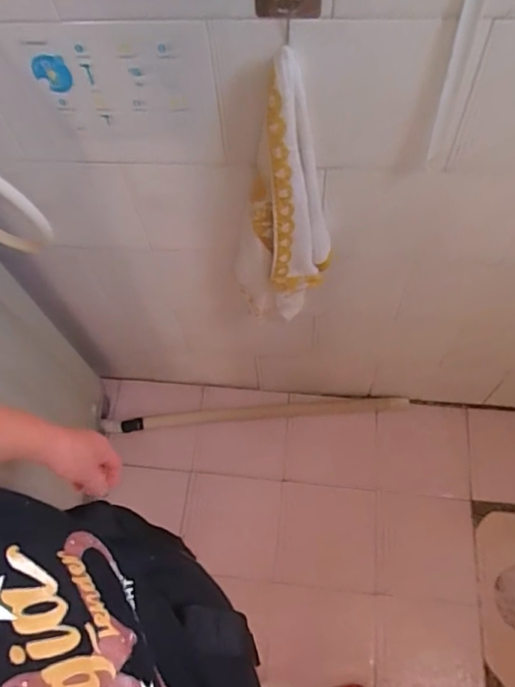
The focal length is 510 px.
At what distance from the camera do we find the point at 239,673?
374 mm

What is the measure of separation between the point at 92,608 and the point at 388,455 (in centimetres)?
118.4

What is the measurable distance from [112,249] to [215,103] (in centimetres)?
37.1

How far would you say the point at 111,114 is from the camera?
0.676 meters

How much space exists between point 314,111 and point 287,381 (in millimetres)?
815

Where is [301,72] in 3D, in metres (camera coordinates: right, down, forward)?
(0.052, -0.320, 0.599)

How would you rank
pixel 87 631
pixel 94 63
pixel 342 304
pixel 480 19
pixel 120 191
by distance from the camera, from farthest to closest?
pixel 342 304 → pixel 120 191 → pixel 94 63 → pixel 480 19 → pixel 87 631

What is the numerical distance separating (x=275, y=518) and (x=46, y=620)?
3.670 ft

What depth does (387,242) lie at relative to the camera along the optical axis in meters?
0.798

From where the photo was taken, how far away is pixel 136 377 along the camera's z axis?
144.6 cm

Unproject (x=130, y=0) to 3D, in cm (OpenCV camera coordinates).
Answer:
(-13.4, -36.2, 53.6)

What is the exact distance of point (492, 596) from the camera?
3.964 ft

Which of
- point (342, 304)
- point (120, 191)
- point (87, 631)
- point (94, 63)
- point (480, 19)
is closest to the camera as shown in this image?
point (87, 631)

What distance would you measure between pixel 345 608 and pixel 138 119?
1.113 meters

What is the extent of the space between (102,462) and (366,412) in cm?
88.3

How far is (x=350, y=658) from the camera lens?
1.135 meters

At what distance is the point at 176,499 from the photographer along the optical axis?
4.269 feet

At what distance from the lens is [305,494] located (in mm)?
1300

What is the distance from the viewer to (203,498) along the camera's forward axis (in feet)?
4.277

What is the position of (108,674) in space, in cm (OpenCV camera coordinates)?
(-6.6, 14.6, 22.4)

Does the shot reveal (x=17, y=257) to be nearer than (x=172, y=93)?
No

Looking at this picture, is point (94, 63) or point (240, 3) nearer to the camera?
point (240, 3)

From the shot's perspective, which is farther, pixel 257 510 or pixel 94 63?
pixel 257 510
